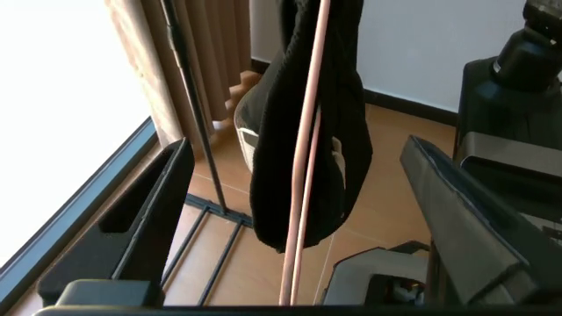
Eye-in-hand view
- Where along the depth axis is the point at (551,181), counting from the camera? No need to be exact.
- Around 368 millimetres
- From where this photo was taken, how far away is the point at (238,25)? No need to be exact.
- Around 1524 millimetres
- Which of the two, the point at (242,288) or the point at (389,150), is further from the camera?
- The point at (389,150)
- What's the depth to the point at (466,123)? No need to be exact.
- Around 447 millimetres
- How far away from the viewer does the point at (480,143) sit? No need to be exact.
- Around 412 millimetres
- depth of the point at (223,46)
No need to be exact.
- Around 1410 millimetres
